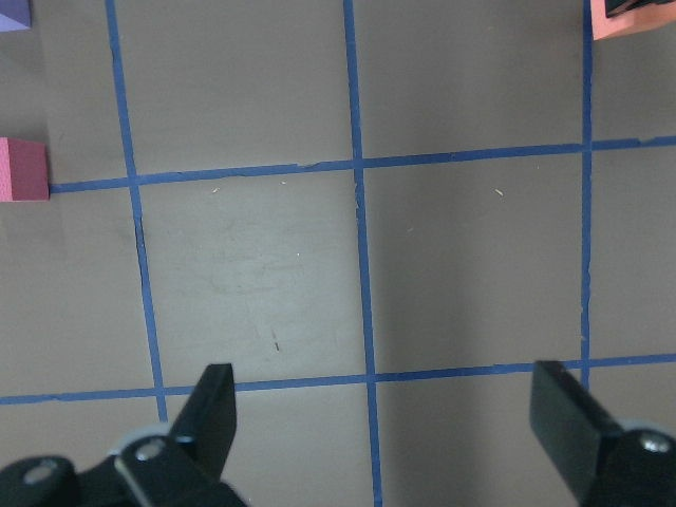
Are the gripper fingertips closer than 6 inches to the orange block at column 651, row 16? -> no
